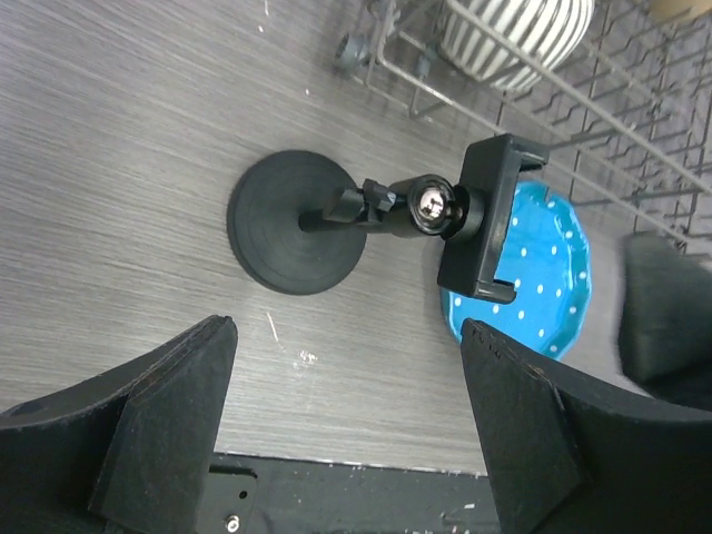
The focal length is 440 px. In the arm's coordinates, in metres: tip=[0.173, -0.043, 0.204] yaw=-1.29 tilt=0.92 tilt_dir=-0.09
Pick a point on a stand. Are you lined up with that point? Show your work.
Stand: at (300, 217)
Going straight down, the gripper lands at: (235, 284)
Error right in the picture ≈ 0.045 m
Error up in the picture ≈ 0.049 m
Picture right, in the arm's axes = (cos(yaw), sin(yaw)) = (cos(-1.29), sin(-1.29)) = (0.277, -0.961)
Picture up, in the arm's axes = (-sin(yaw), cos(yaw)) = (0.961, 0.277)
Move = error right · picture right + error up · picture up = 0.045 · (0.277, -0.961) + 0.049 · (0.961, 0.277) = (0.060, -0.030) m
Goal = tip + move = (0.173, -0.043) + (0.060, -0.030) = (0.233, -0.073) m
Distance to move = √(0.060² + (-0.030)²) = 0.067 m
Lined up (within 0.02 m)? 0.067 ≥ 0.02, so no
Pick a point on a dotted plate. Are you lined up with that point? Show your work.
Dotted plate: at (545, 260)
Going straight down, the gripper lands at: (235, 284)
Error right in the picture ≈ 0.317 m
Error up in the picture ≈ 0.015 m
Picture right, in the arm's axes = (cos(yaw), sin(yaw)) = (cos(-1.29), sin(-1.29)) = (0.277, -0.961)
Picture up, in the arm's axes = (-sin(yaw), cos(yaw)) = (0.961, 0.277)
Move = error right · picture right + error up · picture up = 0.317 · (0.277, -0.961) + 0.015 · (0.961, 0.277) = (0.102, -0.300) m
Goal = tip + move = (0.173, -0.043) + (0.102, -0.300) = (0.275, -0.343) m
Distance to move = √(0.102² + (-0.300)²) = 0.317 m
Lined up (within 0.02 m)? 0.317 ≥ 0.02, so no
